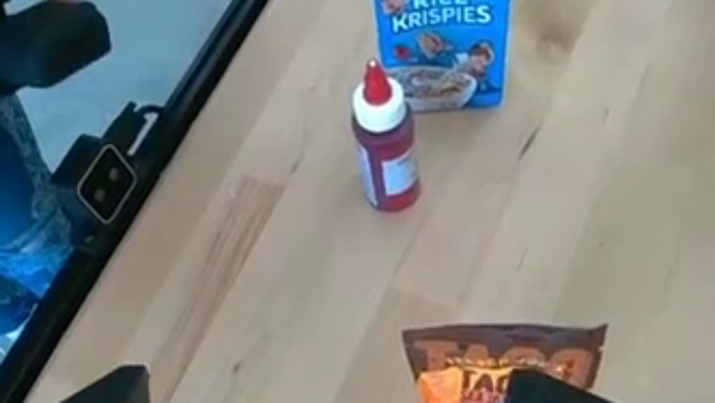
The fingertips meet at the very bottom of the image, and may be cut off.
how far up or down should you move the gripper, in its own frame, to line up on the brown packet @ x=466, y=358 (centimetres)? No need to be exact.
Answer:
The up/down offset of the brown packet @ x=466, y=358 from the tool axis, in the tool frame, is 8 cm down.
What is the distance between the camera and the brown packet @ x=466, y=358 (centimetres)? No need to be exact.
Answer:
Roughly 30 cm from the viewpoint.
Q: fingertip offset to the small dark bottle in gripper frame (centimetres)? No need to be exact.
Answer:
Should be 5 cm right, 0 cm up and 29 cm forward.
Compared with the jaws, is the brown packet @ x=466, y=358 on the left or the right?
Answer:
The brown packet @ x=466, y=358? right.
